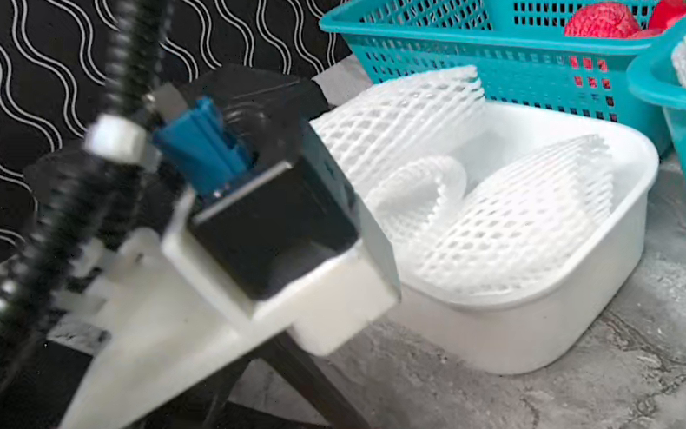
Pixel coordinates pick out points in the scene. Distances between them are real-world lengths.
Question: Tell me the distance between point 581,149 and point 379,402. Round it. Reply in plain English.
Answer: I'd say 0.17 m.

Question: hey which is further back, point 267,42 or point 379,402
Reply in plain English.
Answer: Looks like point 267,42.

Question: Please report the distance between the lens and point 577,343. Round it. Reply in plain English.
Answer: It's roughly 0.30 m from the lens.

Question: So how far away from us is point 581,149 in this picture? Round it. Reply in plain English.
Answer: I'd estimate 0.31 m.

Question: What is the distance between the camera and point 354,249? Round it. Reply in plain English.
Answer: 0.15 m, roughly.

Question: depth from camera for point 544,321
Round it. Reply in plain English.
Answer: Somewhere near 0.26 m.

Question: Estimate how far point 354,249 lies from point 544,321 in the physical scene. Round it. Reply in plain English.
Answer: Around 0.15 m.

